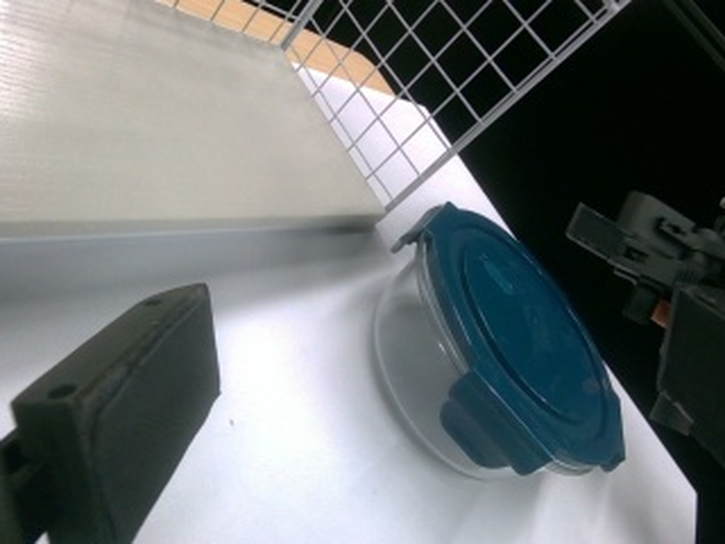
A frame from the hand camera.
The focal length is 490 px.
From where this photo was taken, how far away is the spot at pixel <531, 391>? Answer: Approx. 8.3 inches
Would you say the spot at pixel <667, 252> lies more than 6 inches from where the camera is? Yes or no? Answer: Yes
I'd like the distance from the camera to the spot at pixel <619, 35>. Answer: Approx. 40.1 inches
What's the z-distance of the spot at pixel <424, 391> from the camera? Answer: Approx. 9.0 inches
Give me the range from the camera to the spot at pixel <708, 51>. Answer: Approx. 36.7 inches
